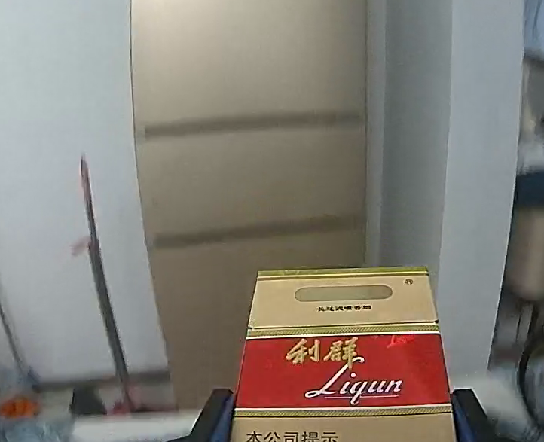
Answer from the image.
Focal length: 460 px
Let me know the depth of the surface at (46, 12). (Unit: mm) A rough figure will do. Answer in JSON. Answer: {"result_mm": 1307}
Distance of the surface at (420, 385) from the lens, in mm? A rough figure will do. Answer in JSON. Answer: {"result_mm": 105}
Compute the depth of the surface at (293, 305) in camera coordinates. (Unit: mm) A rough figure will do. Answer in JSON. Answer: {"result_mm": 131}
Tell me the distance from the viewpoint to the surface at (98, 125). (Unit: mm) A rough figure will do. Answer in JSON. Answer: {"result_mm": 1439}
Depth of the surface at (279, 411) from the viewer, in mm? A rough figure will do. Answer in JSON. Answer: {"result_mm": 105}
The surface at (466, 4) — depth, in mm? A rough figure will do. Answer in JSON. Answer: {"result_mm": 1070}
The surface at (348, 370) is how far from the camera, in mm? A rough figure will do. Answer in JSON. Answer: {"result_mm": 112}
Checking: how far is the surface at (348, 370) from the surface at (293, 305), in mm? A rough figure will do. Answer in JSON. Answer: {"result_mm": 27}
